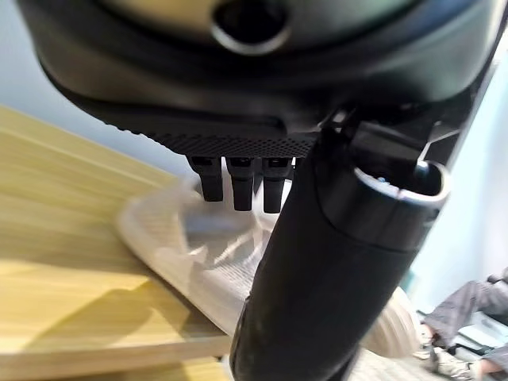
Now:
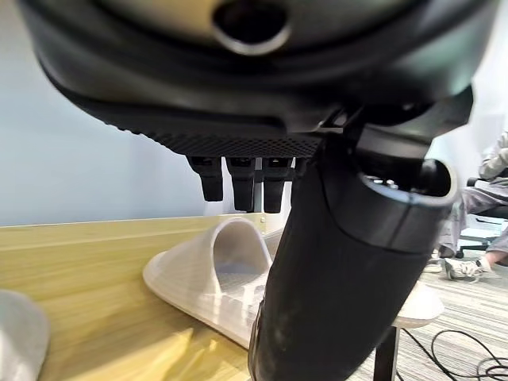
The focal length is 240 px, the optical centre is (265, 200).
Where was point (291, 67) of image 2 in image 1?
on the gripper
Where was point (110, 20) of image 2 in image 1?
on the gripper
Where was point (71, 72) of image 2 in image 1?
on the gripper
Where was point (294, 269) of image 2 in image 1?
on the gripper
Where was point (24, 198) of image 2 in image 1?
out of view
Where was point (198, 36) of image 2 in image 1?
on the gripper
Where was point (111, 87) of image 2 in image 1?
on the gripper
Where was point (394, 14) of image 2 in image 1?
on the gripper
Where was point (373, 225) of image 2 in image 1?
on the gripper
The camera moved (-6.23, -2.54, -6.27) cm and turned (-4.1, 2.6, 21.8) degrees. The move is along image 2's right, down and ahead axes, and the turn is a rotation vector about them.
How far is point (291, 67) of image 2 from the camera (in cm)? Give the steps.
Same point in image 1: it moves with the camera, so can't triangulate
Depth ≈ 4.5 cm
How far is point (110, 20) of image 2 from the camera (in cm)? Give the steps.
Same point in image 1: it moves with the camera, so can't triangulate
Depth ≈ 3.8 cm
